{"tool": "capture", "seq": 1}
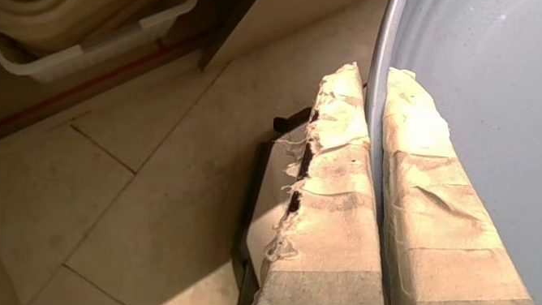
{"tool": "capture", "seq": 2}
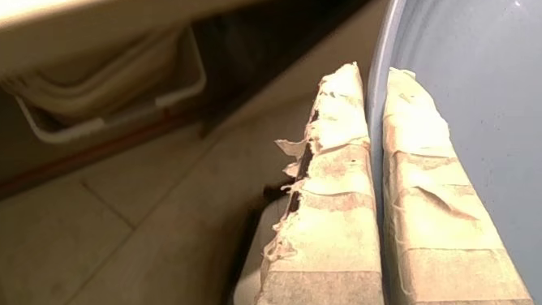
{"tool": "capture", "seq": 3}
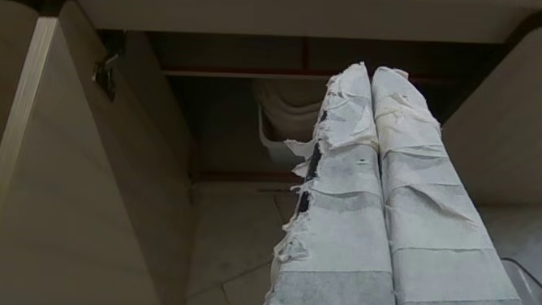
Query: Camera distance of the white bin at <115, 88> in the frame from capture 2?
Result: ~0.712 meters.
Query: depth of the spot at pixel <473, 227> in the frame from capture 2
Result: ~0.086 meters.
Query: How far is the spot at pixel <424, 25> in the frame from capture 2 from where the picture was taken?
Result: ~0.137 meters.
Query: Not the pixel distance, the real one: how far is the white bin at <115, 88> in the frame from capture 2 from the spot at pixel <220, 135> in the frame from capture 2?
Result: ~0.315 meters.
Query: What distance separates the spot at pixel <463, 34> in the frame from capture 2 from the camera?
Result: ~0.144 meters.
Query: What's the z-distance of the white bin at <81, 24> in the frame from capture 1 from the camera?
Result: ~0.633 meters.
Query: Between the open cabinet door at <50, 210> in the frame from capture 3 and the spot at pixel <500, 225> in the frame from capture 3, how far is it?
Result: ~1.070 meters.
